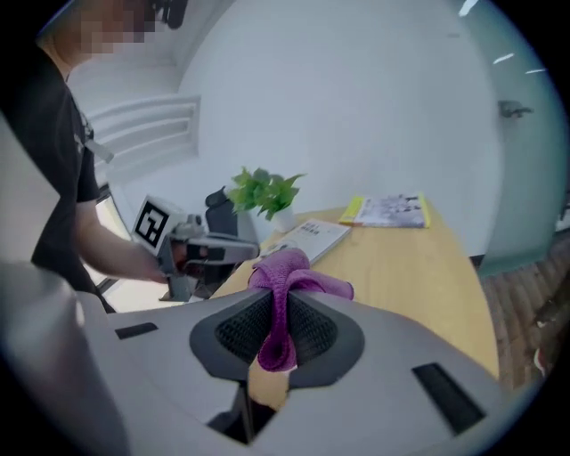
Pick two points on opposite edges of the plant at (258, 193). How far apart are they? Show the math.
Real span ≈ 22.5 cm
Endpoints: (230, 189), (292, 198)
Apparent span = √((292 − 230)² + (198 − 189)²) = 63 px
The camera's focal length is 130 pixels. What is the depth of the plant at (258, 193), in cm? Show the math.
Distance from the camera = focal length × real span ÷ apparent span = 130 × 22.5 ÷ 63 = 46.4 cm
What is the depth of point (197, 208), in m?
1.447
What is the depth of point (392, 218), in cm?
32.0
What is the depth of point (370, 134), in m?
0.573
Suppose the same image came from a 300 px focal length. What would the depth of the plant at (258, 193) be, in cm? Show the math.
Distance from the camera = focal length × real span ÷ apparent span = 300 × 22.5 ÷ 63 = 107.1 cm
